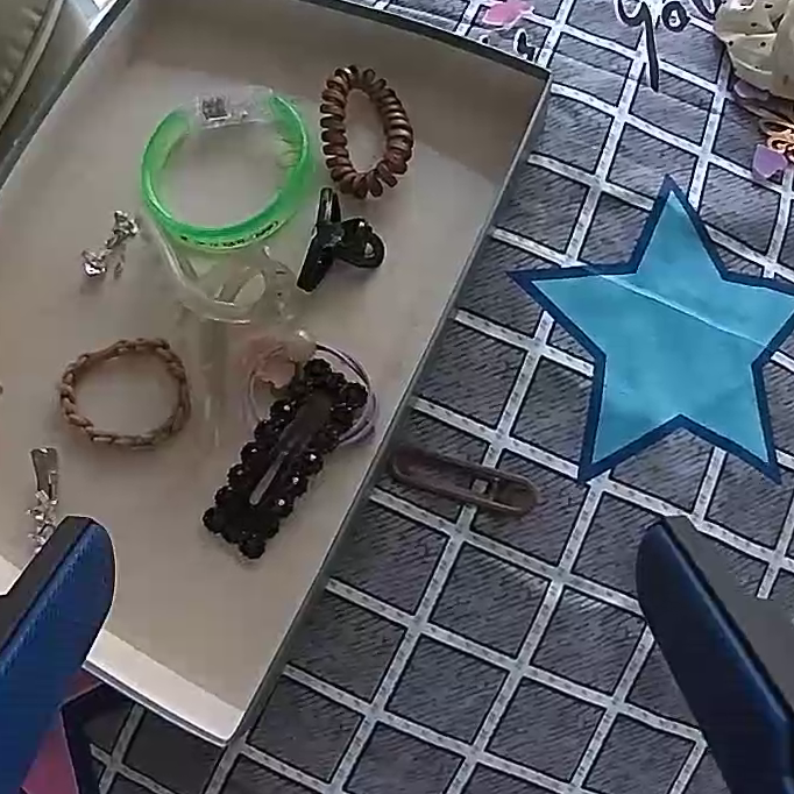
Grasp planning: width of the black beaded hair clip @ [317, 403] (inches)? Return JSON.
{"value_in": 1.1}
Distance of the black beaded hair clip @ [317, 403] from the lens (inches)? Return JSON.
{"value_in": 11.0}
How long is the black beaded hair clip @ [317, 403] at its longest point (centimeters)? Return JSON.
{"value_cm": 8.0}
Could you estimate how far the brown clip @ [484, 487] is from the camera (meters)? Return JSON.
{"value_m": 0.272}
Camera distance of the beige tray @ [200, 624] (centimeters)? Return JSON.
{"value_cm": 26.7}
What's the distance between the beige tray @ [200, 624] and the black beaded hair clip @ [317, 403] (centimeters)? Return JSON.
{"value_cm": 10.3}
